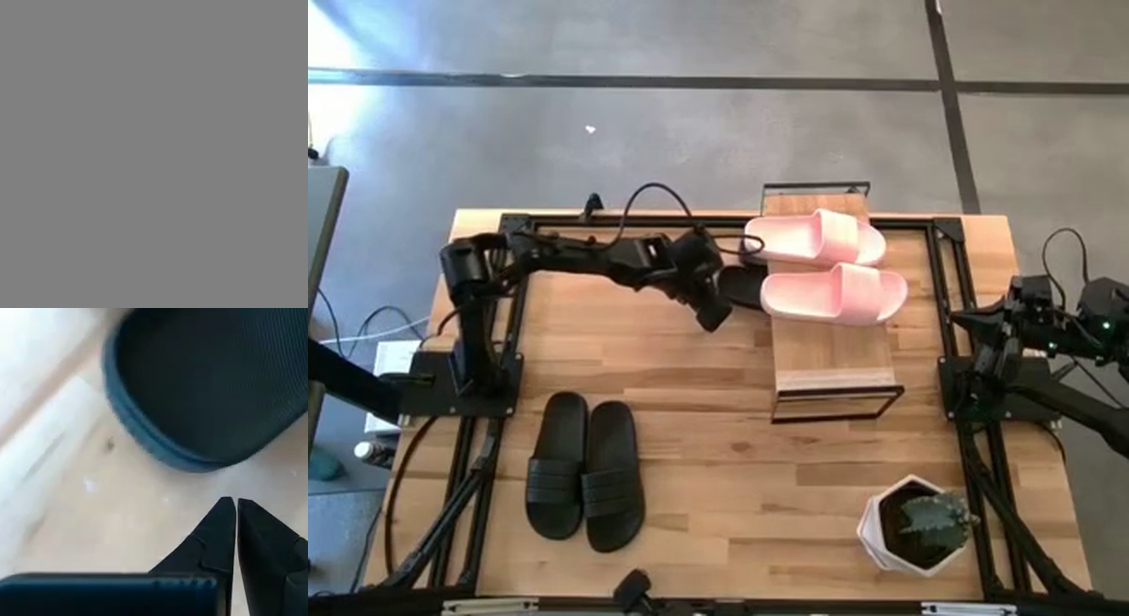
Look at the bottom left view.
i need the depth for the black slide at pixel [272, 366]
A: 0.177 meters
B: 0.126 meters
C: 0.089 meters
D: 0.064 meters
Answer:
B
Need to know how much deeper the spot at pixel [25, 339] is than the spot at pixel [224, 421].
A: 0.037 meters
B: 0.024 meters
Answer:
B
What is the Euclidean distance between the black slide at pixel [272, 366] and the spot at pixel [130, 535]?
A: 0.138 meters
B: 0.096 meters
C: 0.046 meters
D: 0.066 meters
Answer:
B
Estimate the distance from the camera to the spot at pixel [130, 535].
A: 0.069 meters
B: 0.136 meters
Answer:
B
